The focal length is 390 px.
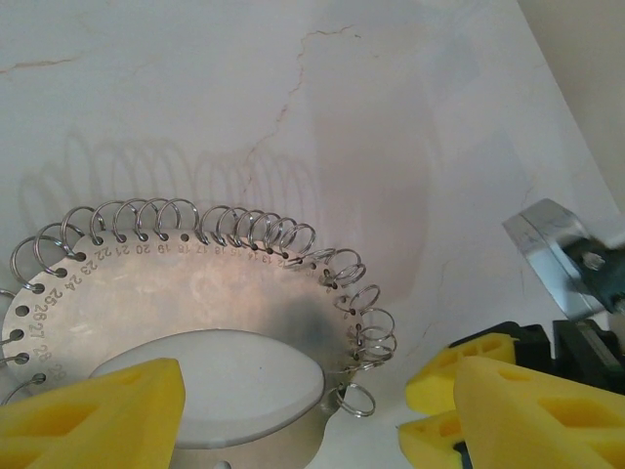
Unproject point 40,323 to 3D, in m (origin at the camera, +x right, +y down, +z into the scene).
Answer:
(-0.108, 0.036, 0.150)

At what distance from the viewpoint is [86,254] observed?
0.167 meters

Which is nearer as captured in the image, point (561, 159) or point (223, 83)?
point (223, 83)

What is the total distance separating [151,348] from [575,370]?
0.607 feet

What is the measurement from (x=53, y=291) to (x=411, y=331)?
0.202m

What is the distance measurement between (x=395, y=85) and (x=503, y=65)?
0.790ft

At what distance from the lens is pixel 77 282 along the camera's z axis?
0.530 ft

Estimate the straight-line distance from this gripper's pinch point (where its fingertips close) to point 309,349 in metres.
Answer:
0.120

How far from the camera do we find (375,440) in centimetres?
21.3

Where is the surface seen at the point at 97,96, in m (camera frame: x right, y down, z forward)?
(-0.111, -0.070, 0.195)

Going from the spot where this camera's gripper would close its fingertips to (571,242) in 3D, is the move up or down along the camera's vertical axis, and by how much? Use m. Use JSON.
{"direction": "up", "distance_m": 0.032}

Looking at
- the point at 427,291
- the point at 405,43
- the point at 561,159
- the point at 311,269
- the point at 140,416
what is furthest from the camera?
the point at 561,159

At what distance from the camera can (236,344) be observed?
0.190 m

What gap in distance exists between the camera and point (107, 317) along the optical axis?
16.4cm

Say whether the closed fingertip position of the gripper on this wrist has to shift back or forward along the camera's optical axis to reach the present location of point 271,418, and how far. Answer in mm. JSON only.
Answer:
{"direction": "forward", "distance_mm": 93}

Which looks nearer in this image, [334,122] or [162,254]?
[162,254]

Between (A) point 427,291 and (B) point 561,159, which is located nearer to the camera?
(A) point 427,291

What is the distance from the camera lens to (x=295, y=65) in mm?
281

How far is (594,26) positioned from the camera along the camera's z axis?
0.581 m

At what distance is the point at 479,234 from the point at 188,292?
255 millimetres

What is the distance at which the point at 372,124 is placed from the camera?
30.5 centimetres

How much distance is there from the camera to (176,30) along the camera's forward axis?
9.22 inches

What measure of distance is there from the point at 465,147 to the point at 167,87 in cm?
27.7

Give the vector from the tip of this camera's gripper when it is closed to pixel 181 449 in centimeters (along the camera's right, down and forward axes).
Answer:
(-5.8, 5.7, 6.8)

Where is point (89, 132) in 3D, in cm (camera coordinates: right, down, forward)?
(-11.0, -5.0, 18.7)

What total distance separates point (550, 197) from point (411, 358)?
0.994 feet

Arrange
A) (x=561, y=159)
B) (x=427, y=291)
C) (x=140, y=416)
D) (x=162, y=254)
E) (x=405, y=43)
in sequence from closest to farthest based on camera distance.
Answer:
(x=140, y=416) → (x=162, y=254) → (x=427, y=291) → (x=405, y=43) → (x=561, y=159)
